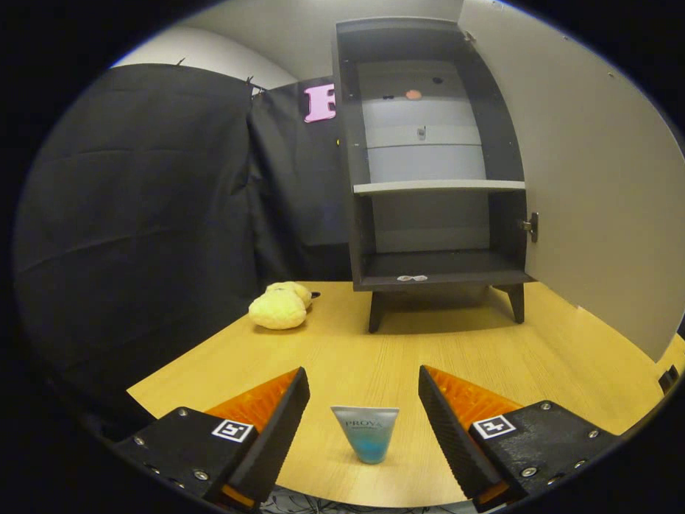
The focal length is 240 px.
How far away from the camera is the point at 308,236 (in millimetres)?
1026

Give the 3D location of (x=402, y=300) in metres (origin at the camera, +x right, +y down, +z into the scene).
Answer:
(0.151, 0.126, 0.584)

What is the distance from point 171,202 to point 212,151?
35.3cm

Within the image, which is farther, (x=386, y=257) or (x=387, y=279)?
(x=386, y=257)

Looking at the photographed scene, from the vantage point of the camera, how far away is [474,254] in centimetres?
53.8

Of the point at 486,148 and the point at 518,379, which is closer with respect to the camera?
the point at 518,379

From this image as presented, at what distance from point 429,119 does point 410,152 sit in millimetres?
148

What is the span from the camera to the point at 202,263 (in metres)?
0.834

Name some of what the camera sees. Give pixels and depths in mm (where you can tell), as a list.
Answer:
- yellow plush toy (280,306): 507 mm
- small tube (366,434)
- dark cabinet (432,164): 609 mm
- wooden table (551,356): 249 mm

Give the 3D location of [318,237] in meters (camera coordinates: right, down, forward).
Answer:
(-0.101, -0.095, 1.018)

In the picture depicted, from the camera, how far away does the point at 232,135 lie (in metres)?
0.970

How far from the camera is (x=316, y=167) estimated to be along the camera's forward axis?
3.265 feet

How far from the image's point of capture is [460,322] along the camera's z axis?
435 mm

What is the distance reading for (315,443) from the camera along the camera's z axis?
0.200 metres

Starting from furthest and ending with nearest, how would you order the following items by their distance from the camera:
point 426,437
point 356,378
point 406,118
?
1. point 406,118
2. point 356,378
3. point 426,437

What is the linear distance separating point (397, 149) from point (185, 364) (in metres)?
0.822

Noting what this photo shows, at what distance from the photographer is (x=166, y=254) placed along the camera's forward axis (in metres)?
0.695

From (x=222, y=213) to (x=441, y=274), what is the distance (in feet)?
2.933
